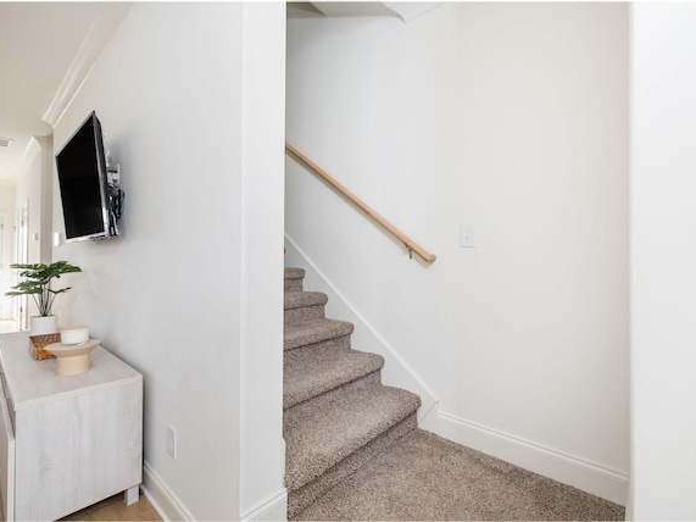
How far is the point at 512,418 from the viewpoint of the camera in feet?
5.23

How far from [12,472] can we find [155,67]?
1.66m

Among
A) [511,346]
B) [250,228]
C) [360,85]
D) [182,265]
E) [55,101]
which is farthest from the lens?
[55,101]

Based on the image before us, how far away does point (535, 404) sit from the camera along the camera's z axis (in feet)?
5.01

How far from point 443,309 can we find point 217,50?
1.55 m

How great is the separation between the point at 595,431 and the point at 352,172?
73.4 inches

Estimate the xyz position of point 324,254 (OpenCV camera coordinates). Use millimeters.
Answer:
(-162, -48, 2377)

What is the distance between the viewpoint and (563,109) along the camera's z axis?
1.44 m

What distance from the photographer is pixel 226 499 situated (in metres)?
1.09

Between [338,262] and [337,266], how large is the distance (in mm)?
27

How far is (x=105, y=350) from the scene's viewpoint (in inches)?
74.1

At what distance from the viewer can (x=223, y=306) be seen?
1115 millimetres

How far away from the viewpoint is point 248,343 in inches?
42.1

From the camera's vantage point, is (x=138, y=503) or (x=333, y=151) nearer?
(x=138, y=503)

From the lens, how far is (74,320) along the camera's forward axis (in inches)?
104

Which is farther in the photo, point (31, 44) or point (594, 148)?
point (31, 44)

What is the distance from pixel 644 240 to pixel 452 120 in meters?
1.29

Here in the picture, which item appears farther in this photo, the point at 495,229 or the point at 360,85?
the point at 360,85

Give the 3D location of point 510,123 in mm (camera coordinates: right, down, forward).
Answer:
(785, -662, 1585)

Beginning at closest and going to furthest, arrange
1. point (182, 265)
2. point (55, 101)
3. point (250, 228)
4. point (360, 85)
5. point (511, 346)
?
point (250, 228), point (182, 265), point (511, 346), point (360, 85), point (55, 101)

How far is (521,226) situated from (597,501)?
1177 millimetres

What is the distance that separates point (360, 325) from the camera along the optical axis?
2159 millimetres

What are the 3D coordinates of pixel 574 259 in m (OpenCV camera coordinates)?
(0.99, -0.01, 1.42)
